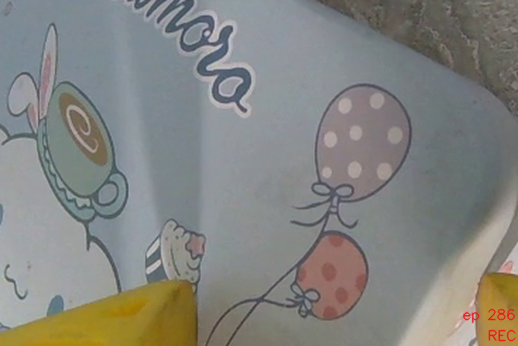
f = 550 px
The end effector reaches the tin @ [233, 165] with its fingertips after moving 1.9 cm left, 1.9 cm up and 1.4 cm forward.
